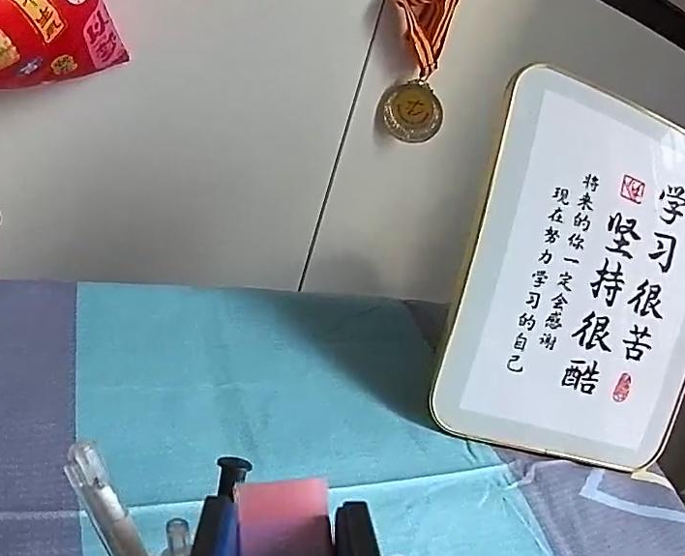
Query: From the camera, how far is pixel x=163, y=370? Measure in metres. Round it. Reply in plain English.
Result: From the lens, pixel x=163, y=370 is about 0.34 m away.
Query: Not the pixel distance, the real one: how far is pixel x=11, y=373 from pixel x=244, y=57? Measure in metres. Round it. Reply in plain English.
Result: The straight-line distance between pixel x=11, y=373 and pixel x=244, y=57 is 0.37 m.
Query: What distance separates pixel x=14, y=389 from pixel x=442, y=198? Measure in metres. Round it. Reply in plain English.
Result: As the crow flies, pixel x=14, y=389 to pixel x=442, y=198 is 0.52 m.
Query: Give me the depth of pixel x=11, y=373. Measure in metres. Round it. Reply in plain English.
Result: Pixel x=11, y=373 is at a depth of 0.30 m.
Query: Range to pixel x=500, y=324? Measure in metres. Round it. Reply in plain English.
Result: From the viewpoint of this photo, pixel x=500, y=324 is 0.36 m away.
